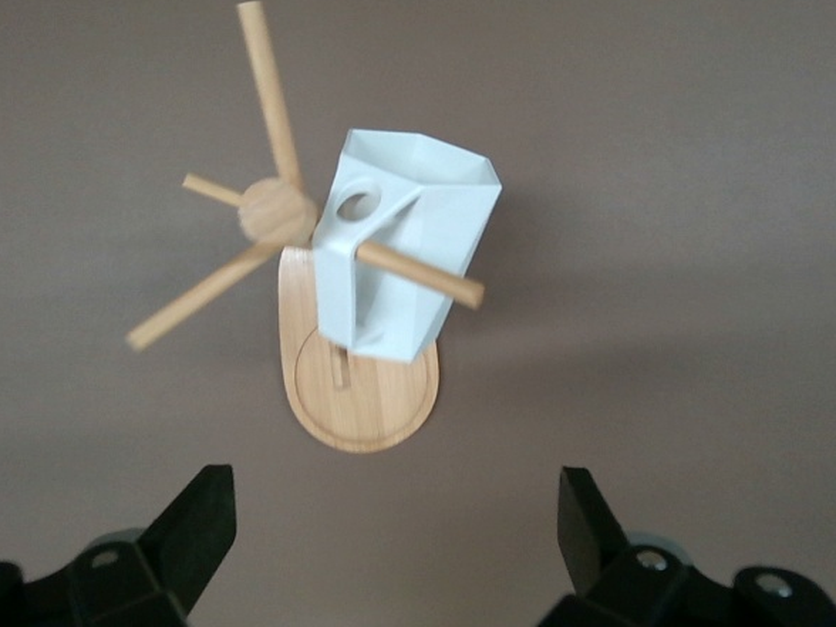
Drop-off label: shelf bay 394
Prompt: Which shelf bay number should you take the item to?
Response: The item should go to shelf bay 394.

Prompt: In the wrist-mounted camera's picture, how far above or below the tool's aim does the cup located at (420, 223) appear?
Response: Up by 8.5 centimeters.

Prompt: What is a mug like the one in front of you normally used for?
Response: It is normally used for holding drinks such as coffee or tea.

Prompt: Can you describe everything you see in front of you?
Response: I see a light wooden stand with several pegs sticking out from its top and a rounded base. A white, angular mug hangs from one of the pegs by its handle. The stand is on a plain greyish-brown surface, and my two black gripper fingers show at the bottom of the view.

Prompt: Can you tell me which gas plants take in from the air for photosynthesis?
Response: Plants take in carbon dioxide for photosynthesis.

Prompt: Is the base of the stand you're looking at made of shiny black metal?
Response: No, the base looks like light-coloured wood.

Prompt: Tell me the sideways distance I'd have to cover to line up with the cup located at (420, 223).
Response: Right by 0.5 centimeters.

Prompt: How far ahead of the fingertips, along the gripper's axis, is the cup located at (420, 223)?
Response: 8.3 centimeters.

